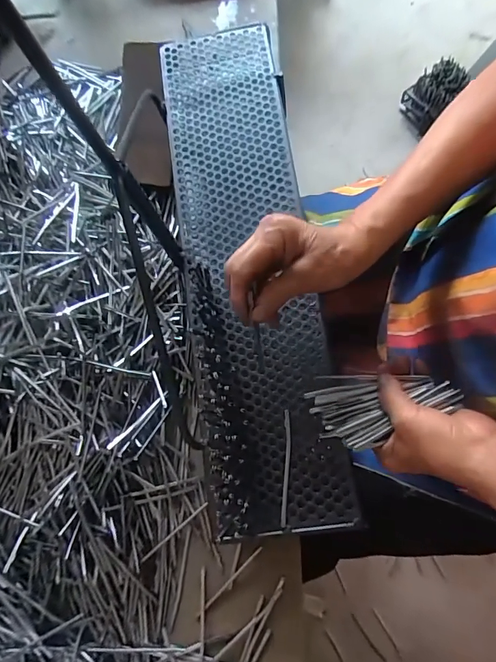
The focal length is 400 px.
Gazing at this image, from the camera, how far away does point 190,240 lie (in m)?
0.465

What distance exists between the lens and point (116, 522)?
0.454m

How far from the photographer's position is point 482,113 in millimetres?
312

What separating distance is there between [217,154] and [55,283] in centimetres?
25.2

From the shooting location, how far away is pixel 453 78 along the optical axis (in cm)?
101.3

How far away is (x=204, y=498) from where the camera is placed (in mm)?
471

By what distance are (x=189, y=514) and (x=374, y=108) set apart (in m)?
1.230

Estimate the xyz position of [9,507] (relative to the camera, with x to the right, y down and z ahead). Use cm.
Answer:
(-26.4, 19.6, 44.5)

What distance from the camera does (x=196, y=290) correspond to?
1.453ft

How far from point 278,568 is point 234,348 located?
0.249 meters

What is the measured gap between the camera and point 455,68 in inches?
39.82

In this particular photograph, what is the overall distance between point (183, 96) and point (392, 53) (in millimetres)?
1044

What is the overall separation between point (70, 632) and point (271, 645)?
22.0 centimetres

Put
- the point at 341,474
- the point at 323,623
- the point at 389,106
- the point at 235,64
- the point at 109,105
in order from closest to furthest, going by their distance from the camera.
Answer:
1. the point at 341,474
2. the point at 235,64
3. the point at 109,105
4. the point at 323,623
5. the point at 389,106

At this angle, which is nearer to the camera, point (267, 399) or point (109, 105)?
point (267, 399)

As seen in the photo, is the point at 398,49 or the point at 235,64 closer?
the point at 235,64

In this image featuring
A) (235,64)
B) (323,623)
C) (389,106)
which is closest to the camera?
(235,64)

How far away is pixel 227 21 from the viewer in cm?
63.7

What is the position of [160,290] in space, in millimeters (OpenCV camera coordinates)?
(-111, -52, 510)

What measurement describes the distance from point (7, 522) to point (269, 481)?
303 millimetres

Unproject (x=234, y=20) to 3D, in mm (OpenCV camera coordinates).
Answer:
(-22, -487, 630)

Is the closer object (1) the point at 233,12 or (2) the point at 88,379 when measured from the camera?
(2) the point at 88,379

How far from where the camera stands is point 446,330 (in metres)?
0.359
